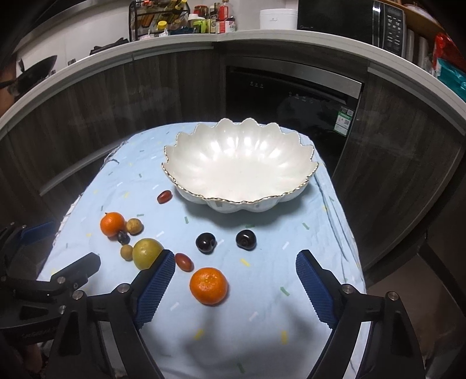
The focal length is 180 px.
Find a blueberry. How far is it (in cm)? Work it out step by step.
Pixel: (246, 241)
Edge pixels: (235, 240), (256, 240)
Apparent size = 256 - 235 = 21 px
Physical size ≈ 2.8 cm
Distance = focal length * physical size / apparent size = 180 * 2.8 / 21 = 24.0 cm
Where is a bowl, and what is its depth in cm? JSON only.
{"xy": [229, 166], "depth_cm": 37.2}
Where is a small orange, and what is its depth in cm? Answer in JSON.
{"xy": [207, 283], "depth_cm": 17.7}
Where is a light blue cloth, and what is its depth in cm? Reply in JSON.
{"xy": [266, 332], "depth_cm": 16.0}
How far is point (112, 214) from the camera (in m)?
0.235
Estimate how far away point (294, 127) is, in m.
0.558
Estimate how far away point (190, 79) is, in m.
0.626
